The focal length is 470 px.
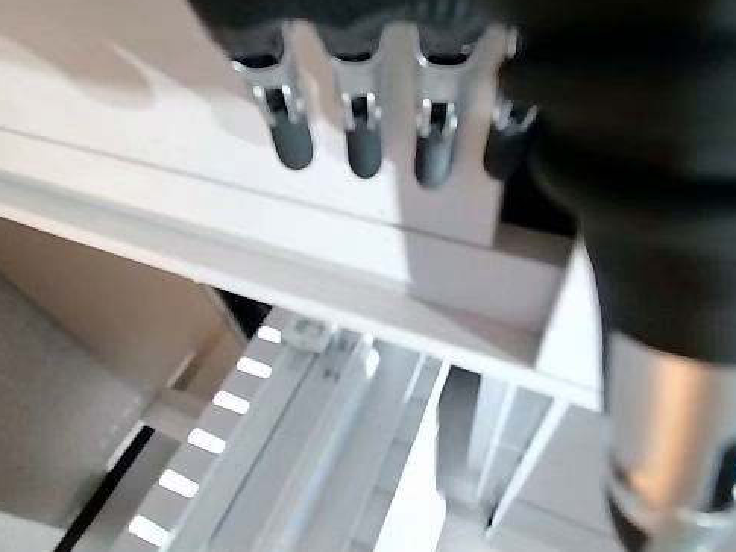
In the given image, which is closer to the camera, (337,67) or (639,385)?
(639,385)

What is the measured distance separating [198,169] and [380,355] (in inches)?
7.07

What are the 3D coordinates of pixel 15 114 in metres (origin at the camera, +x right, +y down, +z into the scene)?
(-0.191, -0.087, 0.288)

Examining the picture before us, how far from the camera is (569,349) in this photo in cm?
19.0

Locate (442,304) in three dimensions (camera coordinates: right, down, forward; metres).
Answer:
(0.038, 0.014, 0.240)

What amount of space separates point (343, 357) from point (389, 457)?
3.34 inches

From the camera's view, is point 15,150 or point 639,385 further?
point 15,150

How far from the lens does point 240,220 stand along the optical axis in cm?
26.9

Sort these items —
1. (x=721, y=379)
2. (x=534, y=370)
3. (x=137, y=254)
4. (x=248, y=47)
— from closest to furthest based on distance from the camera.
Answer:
(x=721, y=379) → (x=248, y=47) → (x=534, y=370) → (x=137, y=254)

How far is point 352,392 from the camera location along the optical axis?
32.8 centimetres

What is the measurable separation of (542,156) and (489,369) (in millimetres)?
173

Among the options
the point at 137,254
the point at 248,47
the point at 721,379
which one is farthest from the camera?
the point at 137,254

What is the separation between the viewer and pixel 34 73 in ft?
0.838

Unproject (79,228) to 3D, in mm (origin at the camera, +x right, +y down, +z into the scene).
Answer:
(-174, -28, 313)

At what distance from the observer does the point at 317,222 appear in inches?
9.43

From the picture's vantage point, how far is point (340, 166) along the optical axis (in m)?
0.205

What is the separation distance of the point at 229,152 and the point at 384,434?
0.632ft

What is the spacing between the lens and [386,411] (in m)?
0.320

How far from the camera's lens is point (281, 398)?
33.8 centimetres

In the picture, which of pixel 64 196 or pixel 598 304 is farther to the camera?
pixel 64 196

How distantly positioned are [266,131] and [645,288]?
0.599 feet

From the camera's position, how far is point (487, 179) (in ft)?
0.571

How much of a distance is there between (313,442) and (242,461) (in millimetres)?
47
